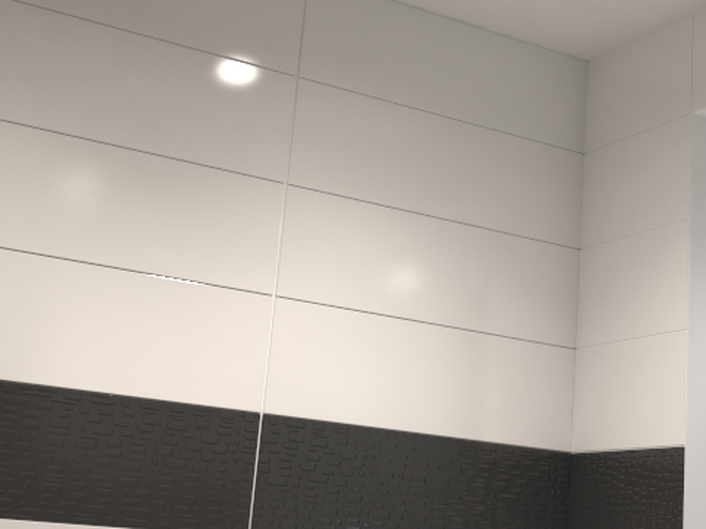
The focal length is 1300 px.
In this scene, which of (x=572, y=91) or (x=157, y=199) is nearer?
(x=157, y=199)

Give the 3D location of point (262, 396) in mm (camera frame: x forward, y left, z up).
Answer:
(3065, 209, -308)

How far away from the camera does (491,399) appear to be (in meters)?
3.35

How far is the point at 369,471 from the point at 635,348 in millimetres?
745

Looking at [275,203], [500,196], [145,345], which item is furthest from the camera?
[500,196]

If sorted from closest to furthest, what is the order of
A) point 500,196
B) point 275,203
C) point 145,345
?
1. point 145,345
2. point 275,203
3. point 500,196

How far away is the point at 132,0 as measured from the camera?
3.07m

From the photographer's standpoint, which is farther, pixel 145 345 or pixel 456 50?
pixel 456 50

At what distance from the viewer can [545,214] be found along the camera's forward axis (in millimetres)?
3530

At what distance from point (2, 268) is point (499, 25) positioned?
148 centimetres

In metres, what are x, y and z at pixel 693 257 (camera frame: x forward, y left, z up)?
(3.16, -0.84, 0.02)

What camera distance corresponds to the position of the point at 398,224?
3308mm

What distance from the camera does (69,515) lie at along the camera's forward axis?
2823 mm

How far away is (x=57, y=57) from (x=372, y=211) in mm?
844

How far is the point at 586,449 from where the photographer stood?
3382 millimetres

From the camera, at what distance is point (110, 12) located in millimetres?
3044

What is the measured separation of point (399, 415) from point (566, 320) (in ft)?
1.92

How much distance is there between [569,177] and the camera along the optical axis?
3587mm

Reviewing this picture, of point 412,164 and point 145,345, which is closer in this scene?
point 145,345

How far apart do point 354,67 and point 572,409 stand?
3.54 feet

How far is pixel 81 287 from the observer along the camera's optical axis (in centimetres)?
291

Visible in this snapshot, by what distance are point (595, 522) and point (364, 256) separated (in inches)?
35.5

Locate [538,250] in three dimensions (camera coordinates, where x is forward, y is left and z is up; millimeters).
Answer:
(3498, -505, 38)
